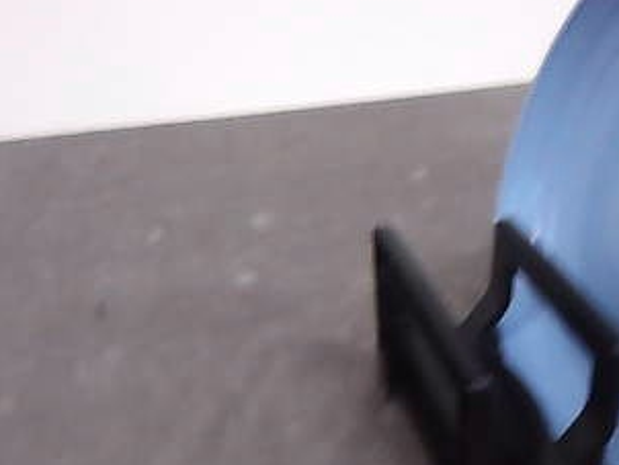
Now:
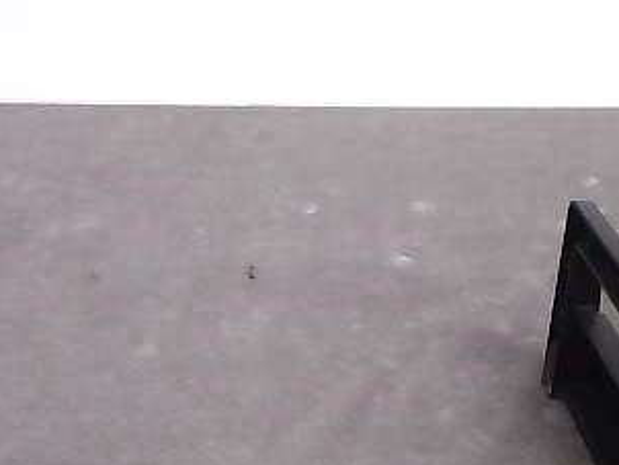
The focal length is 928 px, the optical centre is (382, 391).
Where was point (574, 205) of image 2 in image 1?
[377, 232]
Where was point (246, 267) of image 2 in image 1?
[96, 306]
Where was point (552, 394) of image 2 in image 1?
[389, 395]
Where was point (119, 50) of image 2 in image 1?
out of view
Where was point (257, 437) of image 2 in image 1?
out of view
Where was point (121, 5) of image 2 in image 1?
out of view
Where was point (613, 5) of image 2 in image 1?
out of view
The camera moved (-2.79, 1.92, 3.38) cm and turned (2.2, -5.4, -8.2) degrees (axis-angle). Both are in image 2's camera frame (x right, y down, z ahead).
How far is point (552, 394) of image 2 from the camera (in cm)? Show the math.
Match in image 1: (389, 395)
Lens distortion: small
With the camera's turn undone = (389, 395) rotated by (-2.2, 5.4, 8.2) degrees = (473, 438)
Disparity in x = 473 - 552 = -79 px
Pixels from centre = 473 - 382 = 91 px
Depth = (focal length * move right - pixels from centre * move ahead) / disparity = (928 * (-2.79) - 91 * 3.38) / (-79) = (-2589.12 - 307.58) / (-79) = -2896.7 / (-79) = 36.7 cm
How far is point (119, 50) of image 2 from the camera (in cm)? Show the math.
Match in image 1: out of view, so can't triangulate
Estimated depth ≈ 66.5 cm
